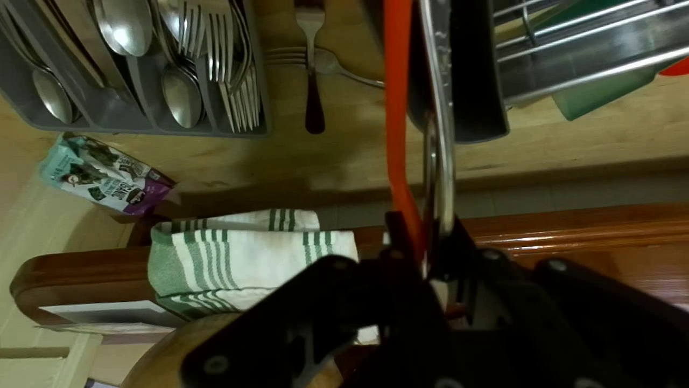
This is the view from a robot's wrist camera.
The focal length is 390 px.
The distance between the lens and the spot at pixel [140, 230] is 52 cm.
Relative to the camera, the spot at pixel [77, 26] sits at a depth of 33 cm.
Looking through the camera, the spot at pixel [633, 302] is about 10 cm away.
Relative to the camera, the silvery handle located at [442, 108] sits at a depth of 13 cm.
